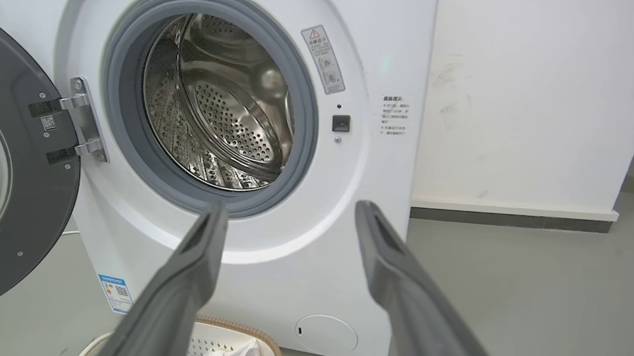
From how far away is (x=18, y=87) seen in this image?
1.315 ft

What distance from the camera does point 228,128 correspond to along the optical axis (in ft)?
2.852

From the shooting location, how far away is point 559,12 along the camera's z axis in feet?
2.712

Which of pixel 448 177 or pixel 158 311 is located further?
pixel 448 177

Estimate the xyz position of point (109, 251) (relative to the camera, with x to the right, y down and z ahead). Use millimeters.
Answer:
(-413, 147, 599)

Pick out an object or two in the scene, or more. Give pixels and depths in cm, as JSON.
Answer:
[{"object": "white wall", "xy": [524, 77], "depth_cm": 90.1}, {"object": "machine", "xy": [380, 38], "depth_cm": 36.6}]

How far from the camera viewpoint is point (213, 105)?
852 mm

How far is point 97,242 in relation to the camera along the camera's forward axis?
1.952ft

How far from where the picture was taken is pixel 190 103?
856 mm

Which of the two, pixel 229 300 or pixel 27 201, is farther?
pixel 229 300

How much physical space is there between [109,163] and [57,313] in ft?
1.654

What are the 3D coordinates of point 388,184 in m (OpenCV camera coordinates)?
(0.092, 0.008, 0.435)

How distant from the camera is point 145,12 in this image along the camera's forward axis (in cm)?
41.5

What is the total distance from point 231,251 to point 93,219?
0.917 ft

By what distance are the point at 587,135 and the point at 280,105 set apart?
2.756ft

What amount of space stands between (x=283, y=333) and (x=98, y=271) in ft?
1.356

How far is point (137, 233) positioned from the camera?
0.559 meters

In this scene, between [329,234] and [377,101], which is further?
[329,234]
